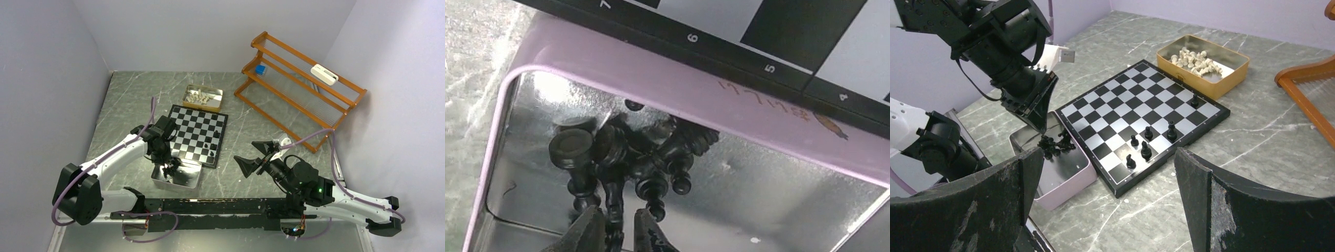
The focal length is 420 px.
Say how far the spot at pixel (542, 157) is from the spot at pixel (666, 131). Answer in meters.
0.057 m
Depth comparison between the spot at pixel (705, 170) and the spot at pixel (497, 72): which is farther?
the spot at pixel (705, 170)
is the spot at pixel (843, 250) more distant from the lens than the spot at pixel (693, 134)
yes
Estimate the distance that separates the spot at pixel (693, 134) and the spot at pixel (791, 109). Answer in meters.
0.039 m
